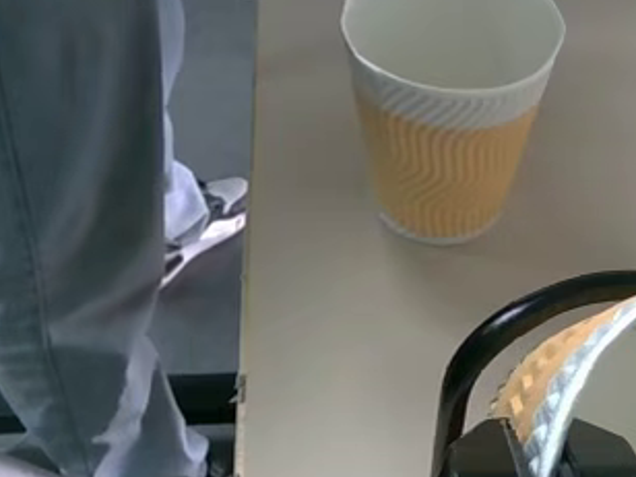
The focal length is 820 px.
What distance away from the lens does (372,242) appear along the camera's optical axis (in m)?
0.33

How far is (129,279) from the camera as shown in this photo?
2.487ft

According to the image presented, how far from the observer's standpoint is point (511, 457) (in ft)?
0.25

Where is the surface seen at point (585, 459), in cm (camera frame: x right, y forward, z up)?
(2.6, 7.4, -2.1)

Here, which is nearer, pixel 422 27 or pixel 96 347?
pixel 422 27

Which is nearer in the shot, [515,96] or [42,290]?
[515,96]

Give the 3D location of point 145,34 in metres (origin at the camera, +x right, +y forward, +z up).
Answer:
(-0.126, 0.654, 0.151)

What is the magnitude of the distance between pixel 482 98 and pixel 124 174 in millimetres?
480

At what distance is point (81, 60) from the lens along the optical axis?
607 mm

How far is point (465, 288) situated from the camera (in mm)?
310

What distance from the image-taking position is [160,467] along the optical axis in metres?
0.93

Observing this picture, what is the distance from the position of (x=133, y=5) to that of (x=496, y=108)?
428mm

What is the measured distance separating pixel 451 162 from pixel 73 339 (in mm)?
560

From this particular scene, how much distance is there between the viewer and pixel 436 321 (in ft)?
0.99

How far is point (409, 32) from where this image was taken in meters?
0.30

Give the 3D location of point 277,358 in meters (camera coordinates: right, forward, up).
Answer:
(-0.014, 0.293, -0.043)

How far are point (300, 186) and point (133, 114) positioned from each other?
35.9cm

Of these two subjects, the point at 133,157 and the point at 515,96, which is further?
the point at 133,157

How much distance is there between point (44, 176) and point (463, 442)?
2.013ft

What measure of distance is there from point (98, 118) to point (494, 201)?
0.41 m

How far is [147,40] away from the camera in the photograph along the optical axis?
660 millimetres
